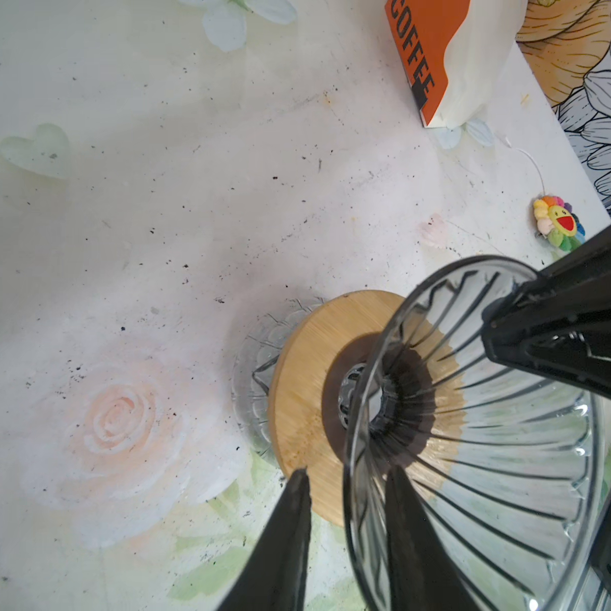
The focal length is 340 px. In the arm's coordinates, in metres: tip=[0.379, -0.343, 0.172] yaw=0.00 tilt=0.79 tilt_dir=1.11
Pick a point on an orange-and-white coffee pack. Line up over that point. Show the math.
Orange-and-white coffee pack: at (454, 36)
Where the gripper would land: (346, 492)
Error right in the picture ≈ 0.137 m
Error up in the picture ≈ 0.284 m
Picture right, in the arm's axes = (cos(yaw), sin(yaw)) = (cos(0.00), sin(0.00)) = (1.000, 0.000)
Picture up, in the arm's axes = (-sin(yaw), cos(yaw)) = (0.000, 1.000)
Move = error right * picture right + error up * picture up = 0.137 * (1.000, 0.000) + 0.284 * (0.000, 1.000) = (0.137, 0.284) m
Goal = tip + move = (0.379, -0.343) + (0.137, 0.284) = (0.516, -0.059) m
Distance to move = sqrt(0.137^2 + 0.284^2) = 0.315 m
Lined up already (within 0.02 m)? 0.315 >= 0.02, so no
